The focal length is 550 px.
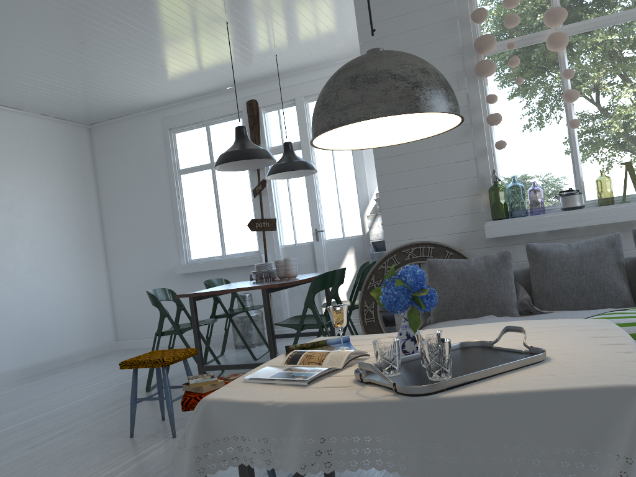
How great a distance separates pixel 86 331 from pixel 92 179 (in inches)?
95.9

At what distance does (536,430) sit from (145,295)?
7.93m

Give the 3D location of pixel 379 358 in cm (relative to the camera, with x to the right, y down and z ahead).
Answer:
(20, 37, 183)

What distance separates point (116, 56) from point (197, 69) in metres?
1.08

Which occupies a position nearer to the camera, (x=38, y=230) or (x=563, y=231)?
(x=563, y=231)

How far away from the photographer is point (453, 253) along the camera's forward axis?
15.0ft

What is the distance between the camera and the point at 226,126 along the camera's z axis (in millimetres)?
8131

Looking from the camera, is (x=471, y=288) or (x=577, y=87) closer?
(x=471, y=288)

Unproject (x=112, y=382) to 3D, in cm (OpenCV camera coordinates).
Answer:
(-232, 150, 619)

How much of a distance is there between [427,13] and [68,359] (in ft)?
21.9

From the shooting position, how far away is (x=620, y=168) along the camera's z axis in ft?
13.9

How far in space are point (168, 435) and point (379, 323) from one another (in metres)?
1.93

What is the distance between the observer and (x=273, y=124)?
786cm

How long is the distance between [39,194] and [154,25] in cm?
356

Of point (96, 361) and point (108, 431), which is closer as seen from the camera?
point (108, 431)

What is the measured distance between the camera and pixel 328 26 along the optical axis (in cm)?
623

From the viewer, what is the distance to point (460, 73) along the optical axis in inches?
180

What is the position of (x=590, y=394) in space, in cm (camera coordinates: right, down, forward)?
(73, 39, 146)

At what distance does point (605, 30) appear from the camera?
13.9 feet

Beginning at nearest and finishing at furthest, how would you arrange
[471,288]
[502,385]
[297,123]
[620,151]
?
[502,385] → [471,288] → [620,151] → [297,123]

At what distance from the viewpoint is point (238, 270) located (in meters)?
8.09

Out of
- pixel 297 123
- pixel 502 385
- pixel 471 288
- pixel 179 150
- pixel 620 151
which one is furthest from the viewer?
pixel 179 150

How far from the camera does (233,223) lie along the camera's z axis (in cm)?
816
